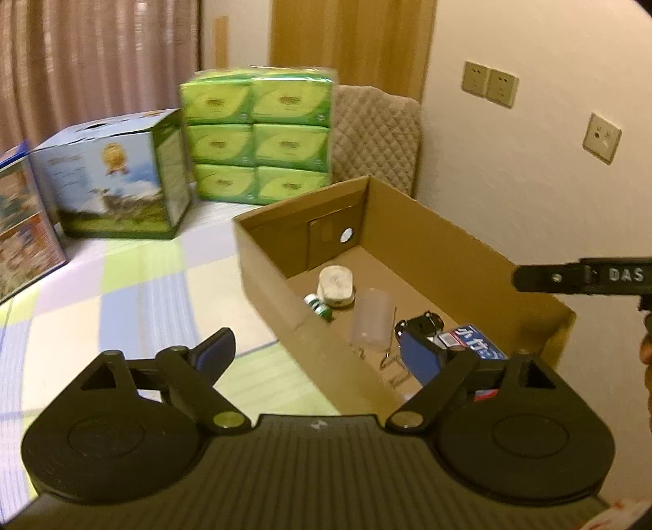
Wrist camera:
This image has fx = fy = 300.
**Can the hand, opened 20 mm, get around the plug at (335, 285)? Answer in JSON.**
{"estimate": false}

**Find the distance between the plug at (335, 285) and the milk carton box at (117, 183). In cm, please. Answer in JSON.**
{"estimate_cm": 37.7}

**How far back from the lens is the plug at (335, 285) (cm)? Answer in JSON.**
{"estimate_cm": 38.1}

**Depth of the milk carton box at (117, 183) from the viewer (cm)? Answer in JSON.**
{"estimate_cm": 40.0}

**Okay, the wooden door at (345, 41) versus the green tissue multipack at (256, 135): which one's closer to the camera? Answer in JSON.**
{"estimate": "green tissue multipack"}

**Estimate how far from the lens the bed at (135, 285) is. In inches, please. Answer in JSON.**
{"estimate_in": 15.8}

